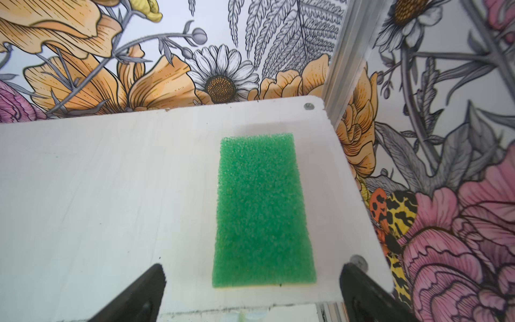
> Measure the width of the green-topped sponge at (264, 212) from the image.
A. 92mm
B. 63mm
B
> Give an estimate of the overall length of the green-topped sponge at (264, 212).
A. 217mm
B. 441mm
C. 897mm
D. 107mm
D
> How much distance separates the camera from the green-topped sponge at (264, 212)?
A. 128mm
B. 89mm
A
